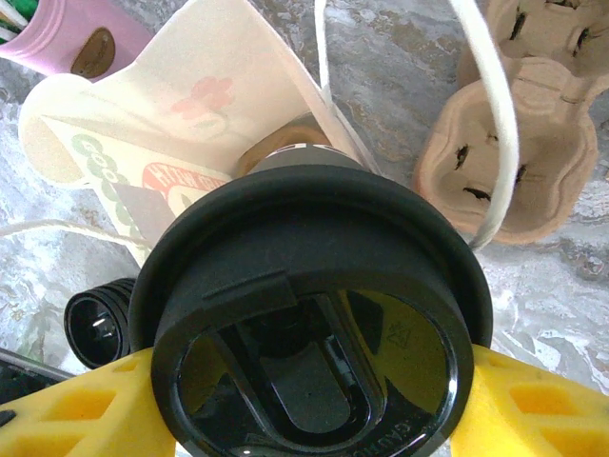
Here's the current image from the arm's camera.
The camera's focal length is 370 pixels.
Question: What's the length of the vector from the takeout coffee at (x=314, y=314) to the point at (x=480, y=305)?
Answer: 0.042 metres

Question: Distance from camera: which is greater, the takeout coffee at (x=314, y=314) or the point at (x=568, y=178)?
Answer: the point at (x=568, y=178)

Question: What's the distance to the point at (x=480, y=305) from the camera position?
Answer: 0.087 metres

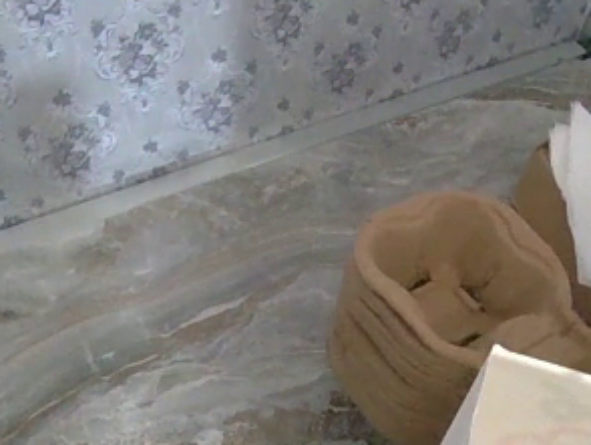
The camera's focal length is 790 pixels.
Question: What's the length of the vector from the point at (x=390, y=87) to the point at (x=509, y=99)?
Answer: 0.111 metres

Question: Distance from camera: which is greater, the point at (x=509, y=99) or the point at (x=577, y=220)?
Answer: the point at (x=509, y=99)

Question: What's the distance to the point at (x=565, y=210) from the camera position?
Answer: 0.562 metres

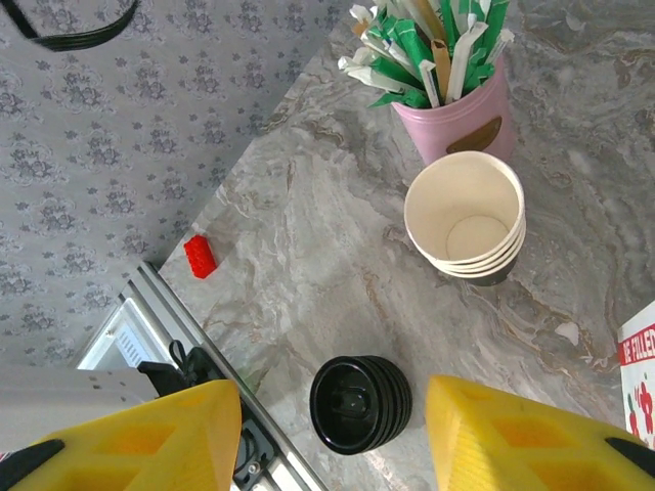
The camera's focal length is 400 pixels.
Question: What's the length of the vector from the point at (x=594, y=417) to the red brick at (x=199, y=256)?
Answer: 0.524 metres

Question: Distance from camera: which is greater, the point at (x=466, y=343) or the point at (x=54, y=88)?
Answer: the point at (x=54, y=88)

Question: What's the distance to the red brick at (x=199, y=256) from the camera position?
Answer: 0.610 metres

